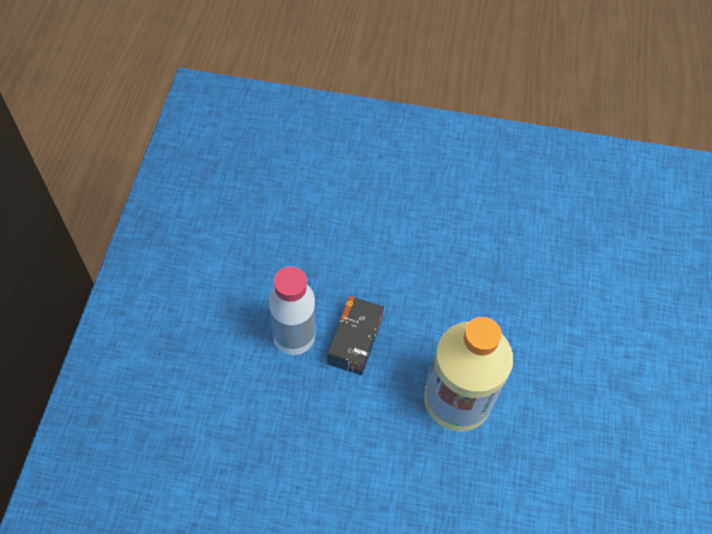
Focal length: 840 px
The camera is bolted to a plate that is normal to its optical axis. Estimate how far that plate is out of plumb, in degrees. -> 60 degrees
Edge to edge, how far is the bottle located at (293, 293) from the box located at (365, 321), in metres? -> 0.021 metres
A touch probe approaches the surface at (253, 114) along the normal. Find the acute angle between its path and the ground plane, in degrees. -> 90 degrees
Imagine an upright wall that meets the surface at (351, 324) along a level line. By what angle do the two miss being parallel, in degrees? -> 90 degrees
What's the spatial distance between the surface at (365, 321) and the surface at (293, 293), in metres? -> 0.115 metres
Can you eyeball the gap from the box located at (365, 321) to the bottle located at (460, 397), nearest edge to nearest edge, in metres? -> 0.064 metres
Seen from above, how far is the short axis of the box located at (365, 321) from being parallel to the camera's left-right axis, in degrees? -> 15 degrees
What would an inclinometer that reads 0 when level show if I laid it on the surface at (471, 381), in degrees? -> 56 degrees
